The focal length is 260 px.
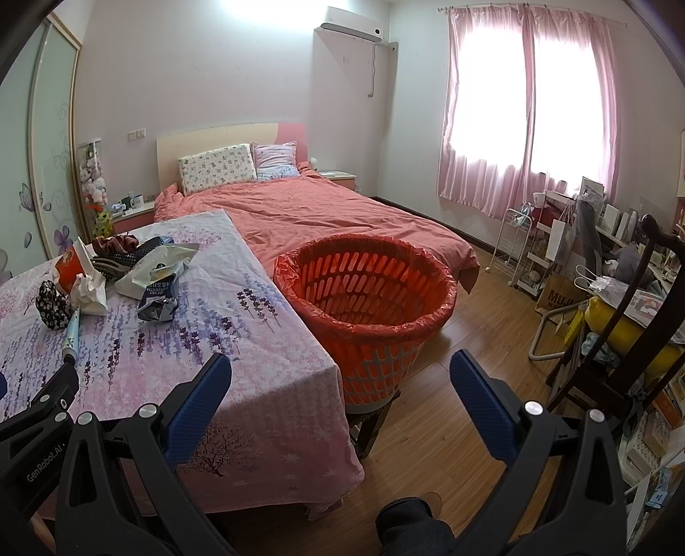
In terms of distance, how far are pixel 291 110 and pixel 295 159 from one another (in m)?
0.553

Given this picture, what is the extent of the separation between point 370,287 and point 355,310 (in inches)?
2.61

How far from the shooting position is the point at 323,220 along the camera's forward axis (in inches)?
52.01

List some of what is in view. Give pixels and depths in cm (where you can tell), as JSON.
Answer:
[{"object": "white cart", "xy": [514, 248], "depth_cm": 199.0}, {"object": "salmon cover", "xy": [326, 218], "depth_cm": 133.8}, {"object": "cluttered desk", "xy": [609, 236]}, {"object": "red bag", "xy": [364, 291], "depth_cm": 55.1}]

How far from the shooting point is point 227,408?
178mm

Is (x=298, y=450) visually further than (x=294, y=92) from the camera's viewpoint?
No

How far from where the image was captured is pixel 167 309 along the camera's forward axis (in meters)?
0.247

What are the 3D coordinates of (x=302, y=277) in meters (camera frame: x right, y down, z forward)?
(-0.070, -0.003, 0.459)

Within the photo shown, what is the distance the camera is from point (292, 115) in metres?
2.262

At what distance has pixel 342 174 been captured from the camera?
271.3 cm

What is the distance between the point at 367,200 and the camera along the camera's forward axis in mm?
1704

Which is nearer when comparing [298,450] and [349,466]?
[298,450]

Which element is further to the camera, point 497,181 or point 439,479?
point 497,181

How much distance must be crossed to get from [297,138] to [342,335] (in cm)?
257.6

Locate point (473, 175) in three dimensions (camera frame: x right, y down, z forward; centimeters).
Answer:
(124.2, -97.9, 215.3)

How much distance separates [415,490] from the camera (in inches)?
24.60

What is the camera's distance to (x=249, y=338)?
25.1 centimetres

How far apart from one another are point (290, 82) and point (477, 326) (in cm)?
267.2
